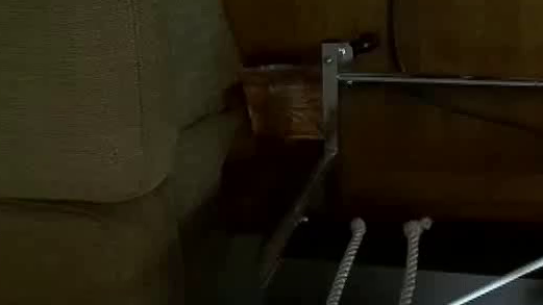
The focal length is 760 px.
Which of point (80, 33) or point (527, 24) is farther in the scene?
point (527, 24)

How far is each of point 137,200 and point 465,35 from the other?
0.63 m

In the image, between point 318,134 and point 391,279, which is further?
point 318,134

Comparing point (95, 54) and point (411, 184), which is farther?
point (411, 184)

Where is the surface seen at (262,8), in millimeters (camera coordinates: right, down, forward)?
(-15, -254, 1368)

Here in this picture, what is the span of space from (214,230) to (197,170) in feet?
0.42

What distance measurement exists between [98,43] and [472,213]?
806 mm

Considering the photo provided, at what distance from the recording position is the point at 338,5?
1333 mm

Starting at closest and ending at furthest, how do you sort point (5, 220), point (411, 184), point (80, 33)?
point (80, 33), point (5, 220), point (411, 184)

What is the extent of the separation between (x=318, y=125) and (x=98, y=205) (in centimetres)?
50.5

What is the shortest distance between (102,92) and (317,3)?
526 millimetres

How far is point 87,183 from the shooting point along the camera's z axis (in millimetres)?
989

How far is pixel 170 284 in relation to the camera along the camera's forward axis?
1.11m

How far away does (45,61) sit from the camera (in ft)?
3.04

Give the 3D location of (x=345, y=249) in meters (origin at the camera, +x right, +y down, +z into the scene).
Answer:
(0.096, 0.126, 0.980)

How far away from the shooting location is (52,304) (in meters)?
1.07

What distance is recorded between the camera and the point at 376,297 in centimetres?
92.9

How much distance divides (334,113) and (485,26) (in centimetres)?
30.6

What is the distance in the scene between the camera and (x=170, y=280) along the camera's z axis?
111.3 centimetres

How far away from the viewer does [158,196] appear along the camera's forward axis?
109.6 cm

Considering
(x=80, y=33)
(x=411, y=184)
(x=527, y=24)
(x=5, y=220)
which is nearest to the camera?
(x=80, y=33)

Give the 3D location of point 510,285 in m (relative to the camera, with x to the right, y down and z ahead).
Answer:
(0.286, 0.160, 0.893)

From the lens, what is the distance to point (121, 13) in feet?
3.03
